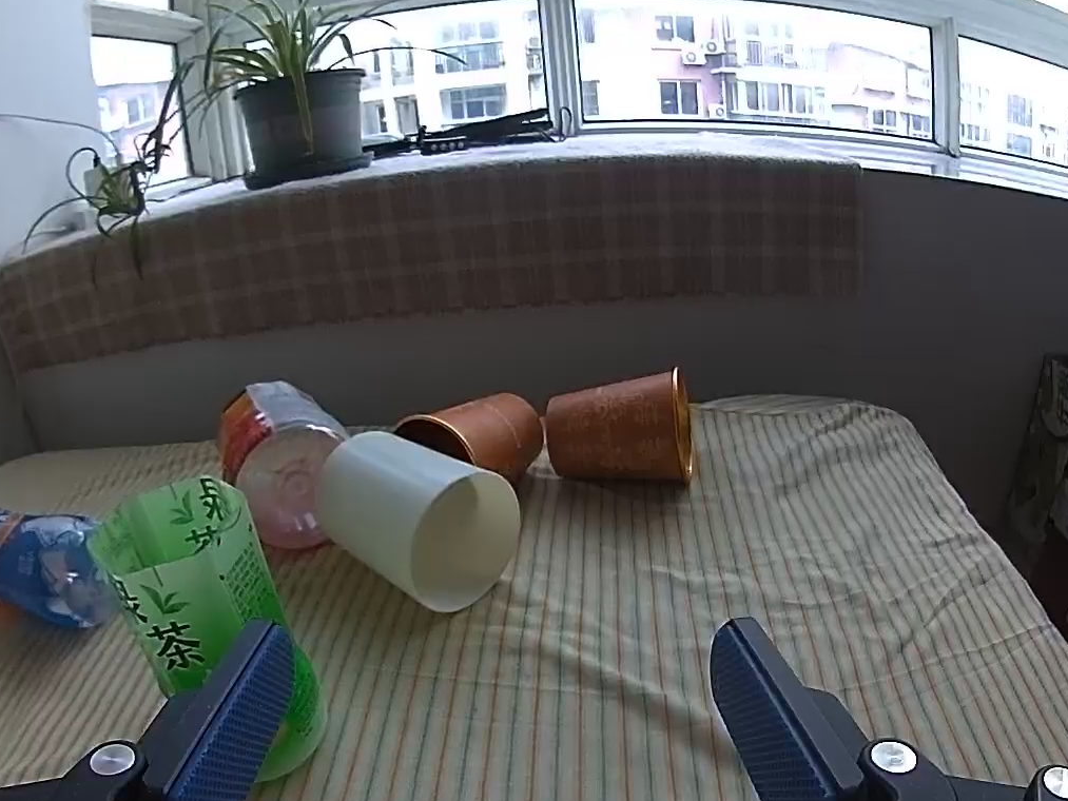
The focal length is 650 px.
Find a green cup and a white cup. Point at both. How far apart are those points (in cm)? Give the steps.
Green cup: pixel (167, 568), depth ~ 18.0 cm
White cup: pixel (465, 540), depth ~ 33.0 cm
Gap in the image plane ~ 8.5 cm
Depth gap = 33.0 - 18.0 = 15.0 cm
Straight-line distance = sqrt(gap in the image plane**2 + depth gap**2) = sqrt(8.5**2 + 15.0**2) = 17.2 cm
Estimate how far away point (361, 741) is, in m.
0.255
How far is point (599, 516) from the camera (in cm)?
38.3
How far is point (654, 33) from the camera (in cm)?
109.0
